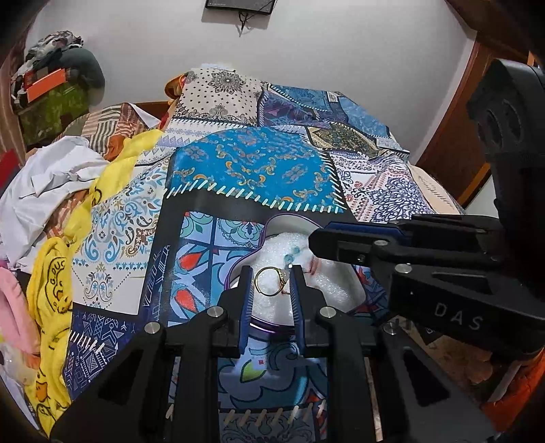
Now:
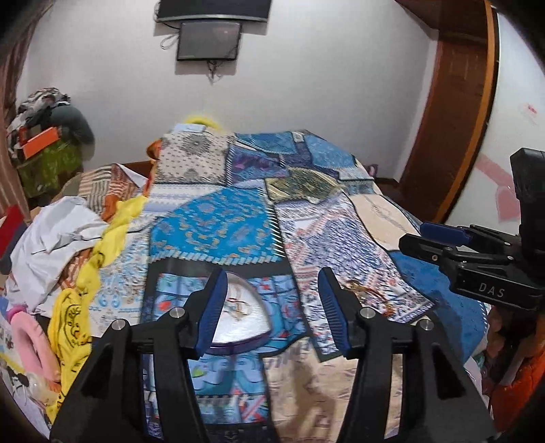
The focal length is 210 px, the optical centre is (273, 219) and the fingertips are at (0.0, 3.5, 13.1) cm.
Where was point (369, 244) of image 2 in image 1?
[432, 212]
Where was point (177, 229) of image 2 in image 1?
[211, 156]
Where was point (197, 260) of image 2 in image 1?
[239, 197]
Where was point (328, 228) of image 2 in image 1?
[392, 185]
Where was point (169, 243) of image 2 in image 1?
[201, 172]
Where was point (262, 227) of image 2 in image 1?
[319, 170]
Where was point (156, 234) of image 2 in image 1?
[181, 161]
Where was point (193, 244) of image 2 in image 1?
[234, 177]
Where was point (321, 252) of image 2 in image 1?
[394, 209]
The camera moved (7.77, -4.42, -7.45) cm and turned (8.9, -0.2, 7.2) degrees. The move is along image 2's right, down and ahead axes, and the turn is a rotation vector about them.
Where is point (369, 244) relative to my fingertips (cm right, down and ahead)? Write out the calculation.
Match in image 1: (432, 212)
Lens distortion: too large to triangulate
Depth ≈ 32.7 cm
Right of the camera ≈ 16.3 cm
Down from the camera ≈ 4.2 cm
Offset = (right, down, depth) − fingertips = (16.3, 4.2, 32.7) − (0.0, 3.5, 13.1) = (16.3, 0.7, 19.6) cm
Between the fingers? no
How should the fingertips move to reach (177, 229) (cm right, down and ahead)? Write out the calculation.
Match in image 1: (211, 156)
Lens distortion: too large to triangulate
Depth ≈ 31.6 cm
Right of the camera ≈ -15.6 cm
Down from the camera ≈ 1.6 cm
Offset = (right, down, depth) − fingertips = (-15.6, 1.6, 31.6) − (0.0, 3.5, 13.1) = (-15.6, -1.9, 18.5) cm
Between the fingers? no
